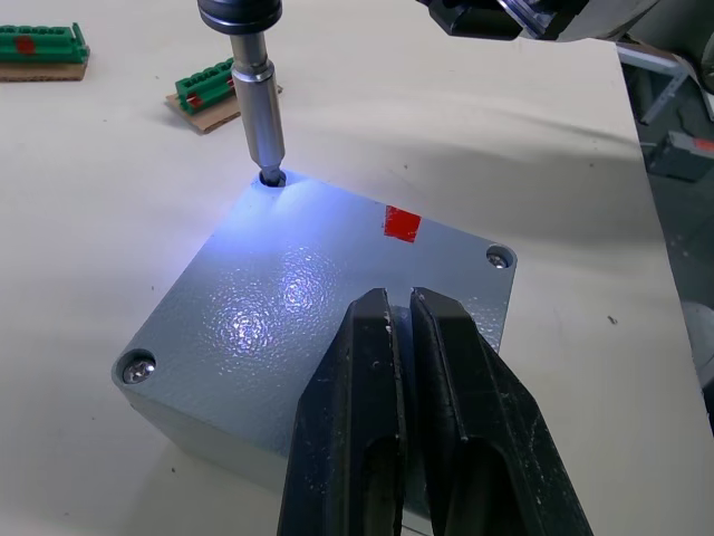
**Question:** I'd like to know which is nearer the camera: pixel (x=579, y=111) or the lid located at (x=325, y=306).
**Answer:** The lid located at (x=325, y=306).

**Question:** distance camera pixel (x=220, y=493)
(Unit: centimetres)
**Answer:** 12.4 centimetres.

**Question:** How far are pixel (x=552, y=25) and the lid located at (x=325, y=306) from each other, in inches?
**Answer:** 4.0 inches.

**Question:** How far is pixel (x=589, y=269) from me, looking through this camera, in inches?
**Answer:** 7.5 inches.

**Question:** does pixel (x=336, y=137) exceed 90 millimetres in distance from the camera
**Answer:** Yes.

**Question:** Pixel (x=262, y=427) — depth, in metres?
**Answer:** 0.087 metres.

